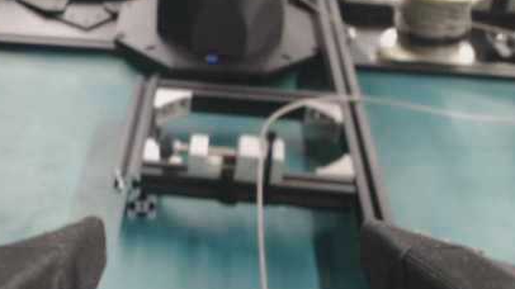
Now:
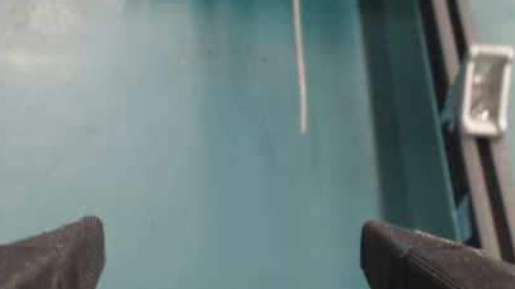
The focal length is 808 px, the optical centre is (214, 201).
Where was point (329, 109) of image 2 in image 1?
out of view
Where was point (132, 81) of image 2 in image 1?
out of view
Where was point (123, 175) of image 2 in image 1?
out of view
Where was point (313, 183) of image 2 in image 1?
out of view
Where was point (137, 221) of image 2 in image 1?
out of view
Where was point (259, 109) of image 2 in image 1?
out of view
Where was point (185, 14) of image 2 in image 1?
[171, 270]
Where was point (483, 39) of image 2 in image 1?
out of view
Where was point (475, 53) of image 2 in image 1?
out of view
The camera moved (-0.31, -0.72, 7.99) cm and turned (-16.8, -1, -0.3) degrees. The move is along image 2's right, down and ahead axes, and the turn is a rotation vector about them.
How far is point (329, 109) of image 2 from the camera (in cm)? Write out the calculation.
In image 1: out of view, so can't triangulate
Estimated depth ≈ 40.2 cm
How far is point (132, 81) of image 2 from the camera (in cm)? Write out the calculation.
In image 1: out of view, so can't triangulate
Estimated depth ≈ 40.4 cm
